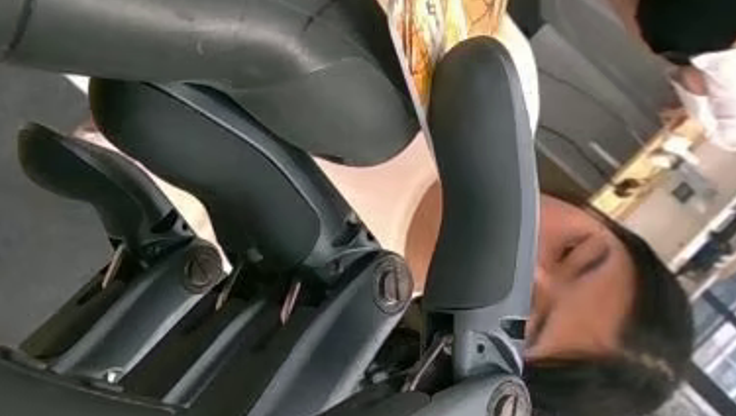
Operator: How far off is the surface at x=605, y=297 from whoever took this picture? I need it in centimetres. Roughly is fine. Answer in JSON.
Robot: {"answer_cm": 70}
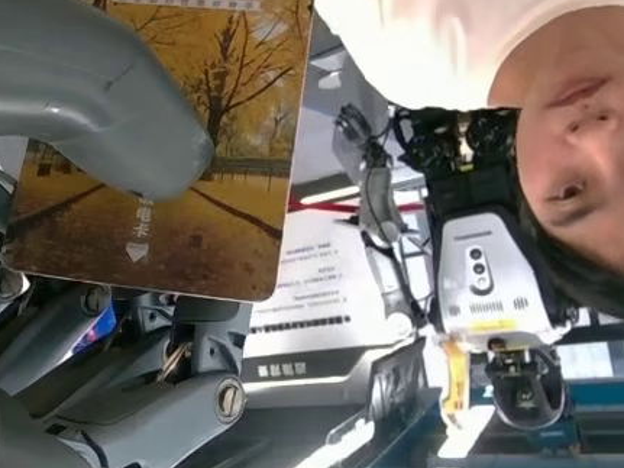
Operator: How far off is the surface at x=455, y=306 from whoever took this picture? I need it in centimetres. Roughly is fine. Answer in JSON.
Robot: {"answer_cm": 187}
